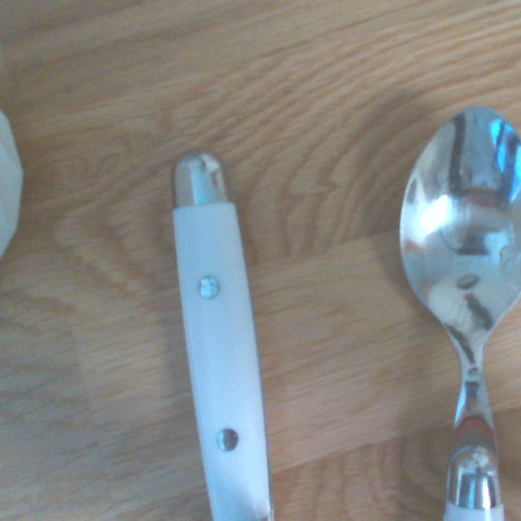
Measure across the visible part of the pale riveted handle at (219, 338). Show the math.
Physical size ≈ 1.6 cm
Edges: (185, 342), (256, 334)
Size in pixels = √((256 - 185)² + (342 - 334)²) = 71 px
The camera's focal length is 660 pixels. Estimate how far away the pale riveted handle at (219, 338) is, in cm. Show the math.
Distance from the camera = focal length × physical size / size in pixels = 660 × 1.6 / 71 = 14.9 cm
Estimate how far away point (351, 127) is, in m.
0.170
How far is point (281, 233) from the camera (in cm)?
16.8
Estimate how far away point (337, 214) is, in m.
0.168
